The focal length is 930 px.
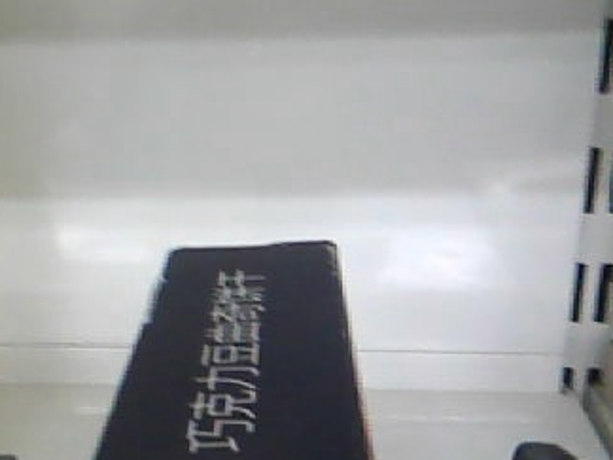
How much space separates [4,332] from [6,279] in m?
0.03

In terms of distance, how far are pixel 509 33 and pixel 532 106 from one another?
0.100 feet

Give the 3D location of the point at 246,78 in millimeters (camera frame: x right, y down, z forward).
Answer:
(-24, -60, 373)

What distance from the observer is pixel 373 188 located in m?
0.39

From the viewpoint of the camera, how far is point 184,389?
164 mm

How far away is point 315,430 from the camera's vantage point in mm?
149

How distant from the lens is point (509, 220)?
391mm

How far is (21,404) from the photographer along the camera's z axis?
0.40 m

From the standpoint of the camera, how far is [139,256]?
1.306 feet

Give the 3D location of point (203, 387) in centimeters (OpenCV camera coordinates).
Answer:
(-1.8, 2.8, 16.4)

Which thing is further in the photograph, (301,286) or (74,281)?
(74,281)

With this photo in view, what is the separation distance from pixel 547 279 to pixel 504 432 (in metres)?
0.07

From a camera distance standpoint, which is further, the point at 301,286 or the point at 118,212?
the point at 118,212

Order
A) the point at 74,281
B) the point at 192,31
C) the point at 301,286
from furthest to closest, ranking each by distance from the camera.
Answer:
the point at 74,281 → the point at 192,31 → the point at 301,286

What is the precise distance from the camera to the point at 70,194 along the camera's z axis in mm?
388

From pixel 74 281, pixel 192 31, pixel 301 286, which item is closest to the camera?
pixel 301 286

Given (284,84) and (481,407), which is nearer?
(284,84)

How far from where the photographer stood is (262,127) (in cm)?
38.0

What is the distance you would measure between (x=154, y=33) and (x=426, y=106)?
0.363 ft

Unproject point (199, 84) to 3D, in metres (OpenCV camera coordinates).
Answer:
(-0.043, -0.058, 0.374)

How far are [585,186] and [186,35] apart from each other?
17.2cm

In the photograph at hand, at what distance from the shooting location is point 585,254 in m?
0.40
